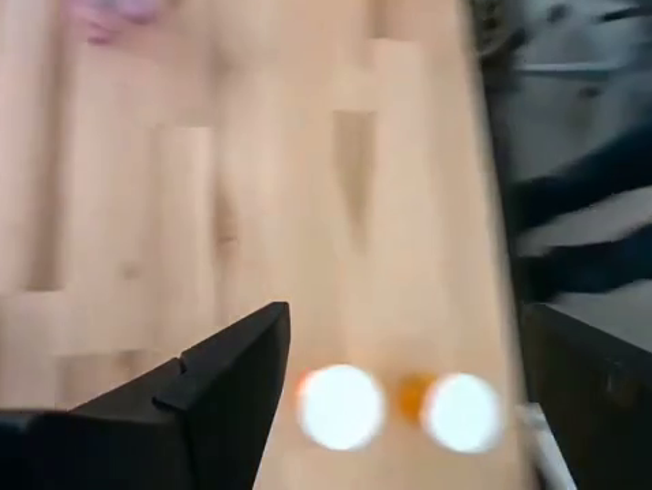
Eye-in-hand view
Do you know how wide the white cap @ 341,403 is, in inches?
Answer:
2.0 inches
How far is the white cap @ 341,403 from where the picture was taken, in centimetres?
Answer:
26.3 centimetres or so.
